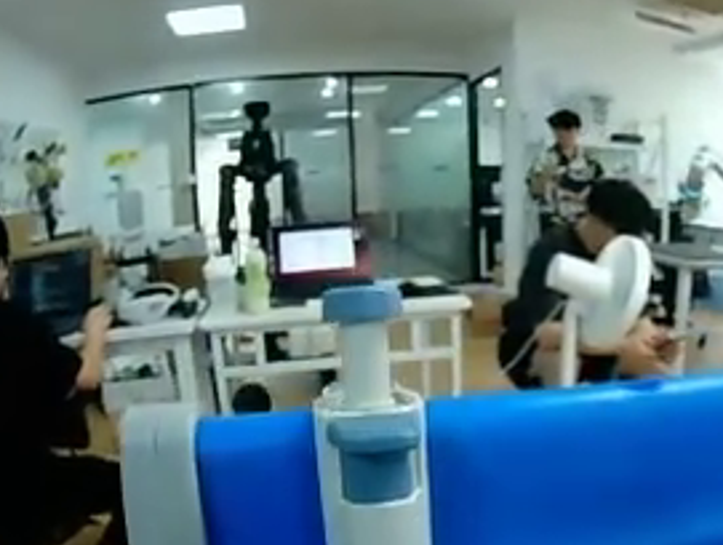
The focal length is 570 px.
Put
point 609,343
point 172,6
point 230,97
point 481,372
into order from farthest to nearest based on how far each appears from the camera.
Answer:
1. point 230,97
2. point 172,6
3. point 481,372
4. point 609,343

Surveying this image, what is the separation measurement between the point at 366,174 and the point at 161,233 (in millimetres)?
2148

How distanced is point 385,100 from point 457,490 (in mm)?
5888

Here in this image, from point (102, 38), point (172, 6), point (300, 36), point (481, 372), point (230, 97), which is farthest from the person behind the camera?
point (230, 97)

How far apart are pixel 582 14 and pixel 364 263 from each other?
359.1 cm

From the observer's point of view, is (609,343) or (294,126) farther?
(294,126)

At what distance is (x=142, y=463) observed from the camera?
0.439 feet

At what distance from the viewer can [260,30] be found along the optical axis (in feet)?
15.854

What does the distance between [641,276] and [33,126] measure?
4.511 metres

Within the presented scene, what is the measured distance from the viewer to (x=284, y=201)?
9.995ft

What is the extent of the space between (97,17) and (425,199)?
368.0cm

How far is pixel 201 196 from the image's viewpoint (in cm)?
563.8

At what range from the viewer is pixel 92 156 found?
5.405 m

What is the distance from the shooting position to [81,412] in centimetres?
133.7

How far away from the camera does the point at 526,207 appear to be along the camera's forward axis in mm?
4602

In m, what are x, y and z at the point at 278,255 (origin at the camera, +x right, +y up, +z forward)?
(-0.284, 0.063, 1.944)

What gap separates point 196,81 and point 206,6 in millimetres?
1548

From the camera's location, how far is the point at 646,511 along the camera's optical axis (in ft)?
0.470

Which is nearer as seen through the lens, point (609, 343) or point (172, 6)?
point (609, 343)

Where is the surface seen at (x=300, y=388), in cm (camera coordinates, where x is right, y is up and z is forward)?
(-35.0, -65.1, 315.1)

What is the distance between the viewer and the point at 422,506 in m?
0.112

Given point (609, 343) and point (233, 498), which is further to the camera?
point (609, 343)

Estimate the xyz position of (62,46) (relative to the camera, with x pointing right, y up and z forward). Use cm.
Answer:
(-258.9, 207.0, 419.0)
